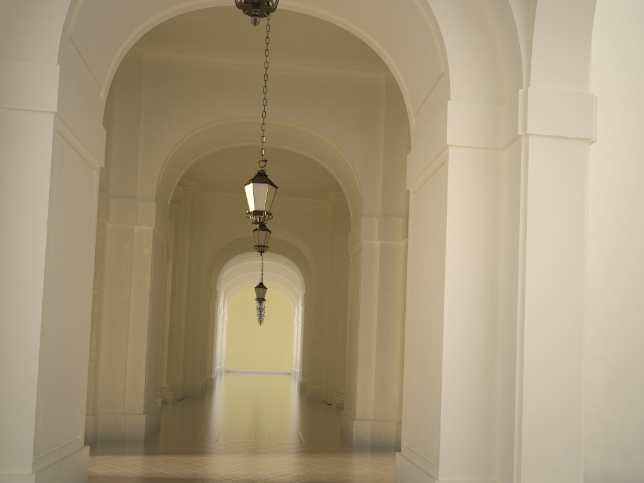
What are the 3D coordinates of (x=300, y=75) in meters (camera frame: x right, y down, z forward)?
(-0.37, -2.87, 10.31)

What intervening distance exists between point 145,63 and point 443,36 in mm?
6141

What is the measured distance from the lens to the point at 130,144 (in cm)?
963

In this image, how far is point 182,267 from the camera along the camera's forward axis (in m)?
16.8

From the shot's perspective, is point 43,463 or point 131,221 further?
point 131,221

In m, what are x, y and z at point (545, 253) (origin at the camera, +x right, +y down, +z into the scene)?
(1.98, 0.11, 4.95)

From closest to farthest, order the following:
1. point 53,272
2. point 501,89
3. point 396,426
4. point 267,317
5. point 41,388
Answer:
1. point 41,388
2. point 53,272
3. point 501,89
4. point 396,426
5. point 267,317

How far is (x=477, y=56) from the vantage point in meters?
5.68

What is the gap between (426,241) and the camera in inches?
234

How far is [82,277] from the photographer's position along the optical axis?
586 cm

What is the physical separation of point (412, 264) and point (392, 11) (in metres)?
2.69

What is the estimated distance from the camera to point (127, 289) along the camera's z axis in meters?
9.15

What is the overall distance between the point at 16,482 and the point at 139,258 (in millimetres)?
5283

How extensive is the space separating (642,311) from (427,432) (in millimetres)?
3507

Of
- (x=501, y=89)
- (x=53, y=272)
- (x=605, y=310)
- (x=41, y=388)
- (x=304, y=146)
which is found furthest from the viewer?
(x=304, y=146)

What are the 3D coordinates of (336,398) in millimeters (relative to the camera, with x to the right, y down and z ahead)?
(424, 4645, 15974)

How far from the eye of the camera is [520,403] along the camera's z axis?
4.69m

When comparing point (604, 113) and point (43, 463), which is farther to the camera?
point (604, 113)

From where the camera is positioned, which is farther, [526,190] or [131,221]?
[131,221]

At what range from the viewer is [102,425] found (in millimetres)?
8633

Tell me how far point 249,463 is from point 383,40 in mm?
5603

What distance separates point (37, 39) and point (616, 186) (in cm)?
661

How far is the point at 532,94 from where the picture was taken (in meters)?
5.18
